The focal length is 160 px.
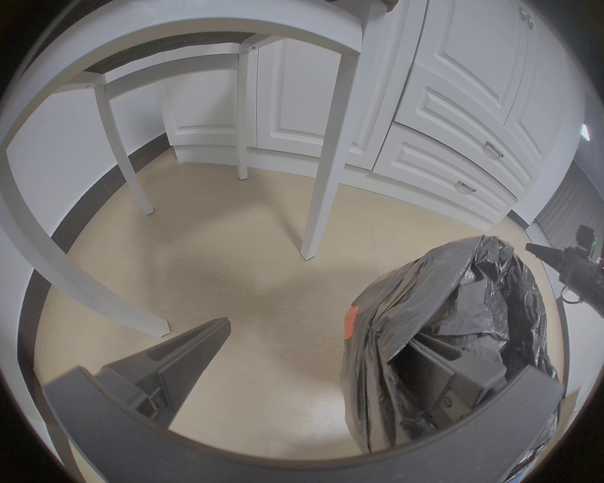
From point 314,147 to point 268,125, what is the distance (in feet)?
0.53

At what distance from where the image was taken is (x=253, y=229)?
0.40 meters

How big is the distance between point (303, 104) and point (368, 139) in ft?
0.72

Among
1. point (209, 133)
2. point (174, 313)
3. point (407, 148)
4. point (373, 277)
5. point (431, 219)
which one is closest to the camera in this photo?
point (174, 313)

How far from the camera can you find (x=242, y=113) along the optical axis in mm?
363

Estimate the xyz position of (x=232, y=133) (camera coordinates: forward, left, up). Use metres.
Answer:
(0.467, 0.237, 0.373)

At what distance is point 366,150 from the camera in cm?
45.7

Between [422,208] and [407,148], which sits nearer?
[407,148]

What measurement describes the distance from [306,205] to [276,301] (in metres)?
0.29

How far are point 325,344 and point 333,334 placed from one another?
2.3cm

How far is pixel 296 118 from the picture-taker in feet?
1.36

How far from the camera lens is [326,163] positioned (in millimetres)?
193

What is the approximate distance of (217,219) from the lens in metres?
0.40

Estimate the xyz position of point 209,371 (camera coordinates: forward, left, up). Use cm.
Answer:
(20.2, 15.3, -21.5)

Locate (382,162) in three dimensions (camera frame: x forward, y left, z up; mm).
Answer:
(476, -267, 267)

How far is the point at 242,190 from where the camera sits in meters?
0.49

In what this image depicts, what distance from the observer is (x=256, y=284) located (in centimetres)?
31.1

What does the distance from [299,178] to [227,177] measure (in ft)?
0.85

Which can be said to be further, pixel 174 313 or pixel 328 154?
pixel 174 313

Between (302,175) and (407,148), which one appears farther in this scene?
(302,175)

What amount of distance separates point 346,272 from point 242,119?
0.49m

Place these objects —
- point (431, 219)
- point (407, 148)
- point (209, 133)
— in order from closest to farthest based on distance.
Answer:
point (407, 148), point (209, 133), point (431, 219)

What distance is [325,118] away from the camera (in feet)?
1.32
